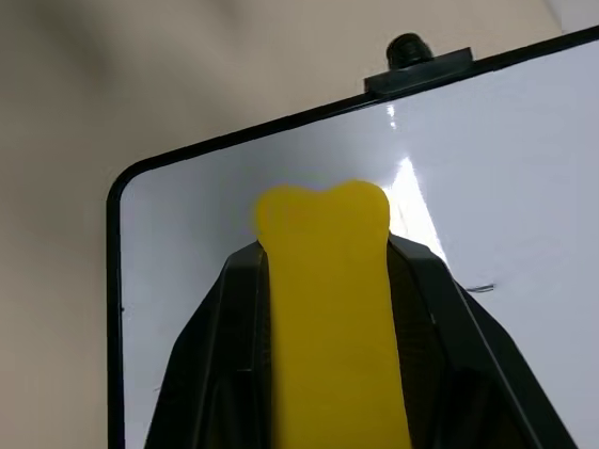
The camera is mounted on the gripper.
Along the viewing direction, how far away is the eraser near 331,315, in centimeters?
That's 8.4 cm.
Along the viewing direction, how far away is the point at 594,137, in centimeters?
That's 10.9 cm.
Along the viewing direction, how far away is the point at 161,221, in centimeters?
That's 11.9 cm.
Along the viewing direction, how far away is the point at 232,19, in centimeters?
That's 18.9 cm.
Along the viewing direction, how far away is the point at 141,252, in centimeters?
That's 11.7 cm.
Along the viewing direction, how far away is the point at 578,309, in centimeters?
That's 9.7 cm.
